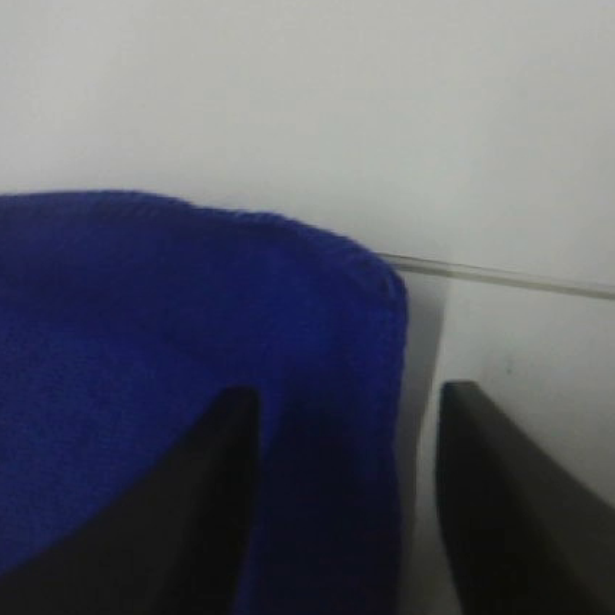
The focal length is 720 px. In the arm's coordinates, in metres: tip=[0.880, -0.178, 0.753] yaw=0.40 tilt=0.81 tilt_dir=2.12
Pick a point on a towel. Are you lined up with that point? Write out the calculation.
Towel: at (97, 363)
Spot straight below the gripper: (358, 458)
Gap right in the picture ≈ -0.056 m
Gap up in the picture ≈ 0.022 m
Picture right, in the arm's axes = (cos(yaw), sin(yaw)) = (cos(0.40), sin(0.40)) = (0.921, 0.389)
Picture up, in the arm's axes = (-sin(yaw), cos(yaw)) = (-0.389, 0.921)
Move = gap right · picture right + gap up · picture up = -0.056 · (0.921, 0.389) + 0.022 · (-0.389, 0.921) = (-0.060, -0.002) m
Goal = tip + move = (0.880, -0.178) + (-0.060, -0.002) = (0.820, -0.180) m
Length of the move = √((-0.060)² + (-0.002)²) = 0.060 m
Lined up (within 0.02 m)? 0.060 ≥ 0.02, so no
